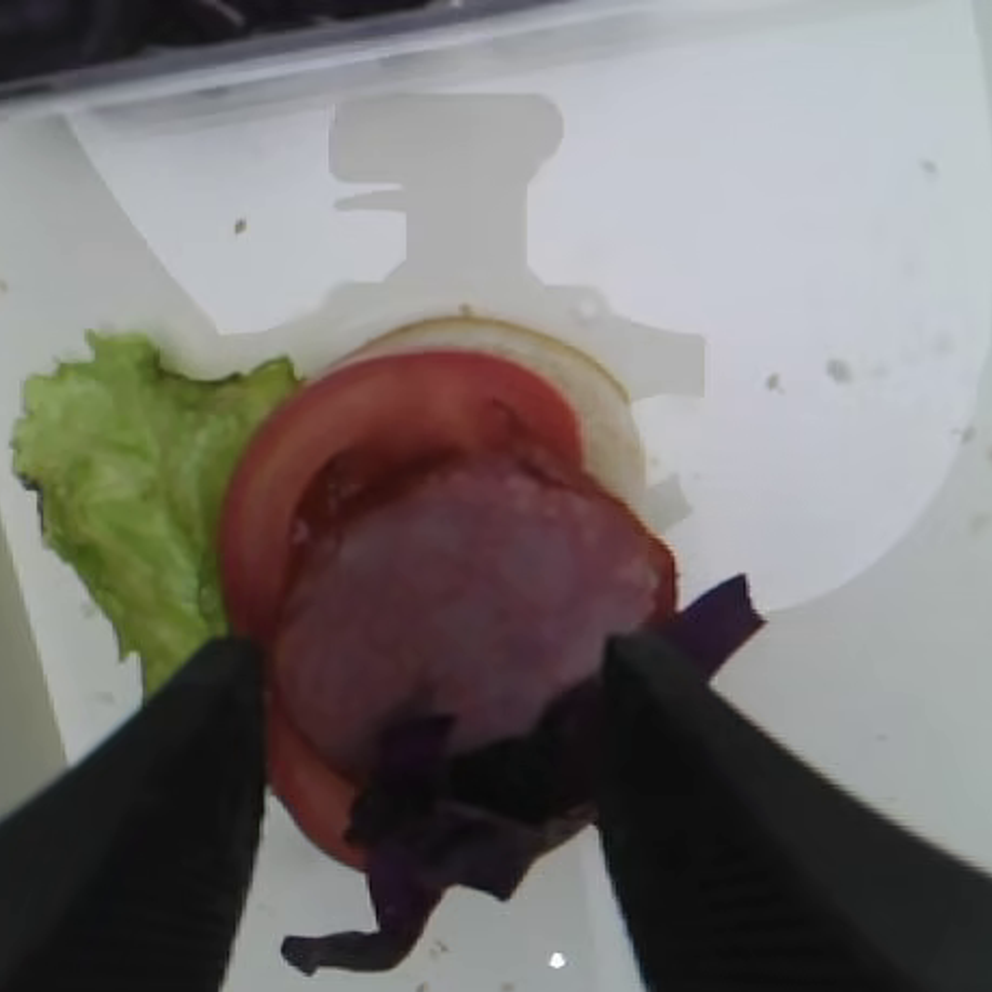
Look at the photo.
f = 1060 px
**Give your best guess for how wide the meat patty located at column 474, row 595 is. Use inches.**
My estimate is 2.5 in.

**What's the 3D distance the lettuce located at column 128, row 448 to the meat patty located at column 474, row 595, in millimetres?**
~70 mm

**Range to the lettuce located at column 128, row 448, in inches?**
Its depth is about 7.4 in.

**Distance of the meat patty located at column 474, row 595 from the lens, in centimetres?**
Roughly 16.1 cm.

